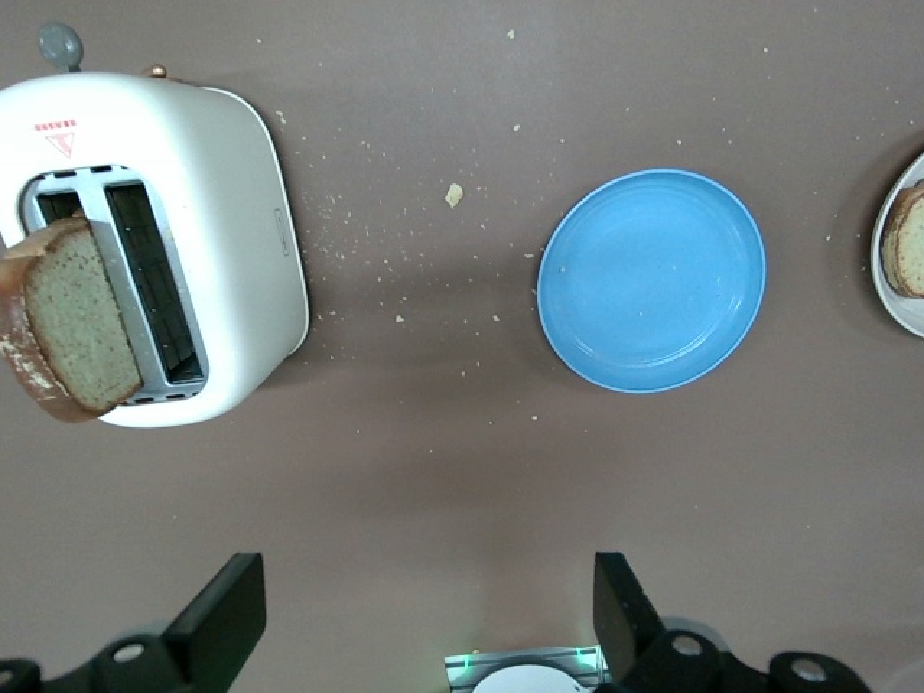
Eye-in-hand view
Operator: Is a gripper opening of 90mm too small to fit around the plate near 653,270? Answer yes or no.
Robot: Yes
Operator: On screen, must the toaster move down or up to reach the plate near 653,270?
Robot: down
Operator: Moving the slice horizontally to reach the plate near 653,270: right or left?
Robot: right
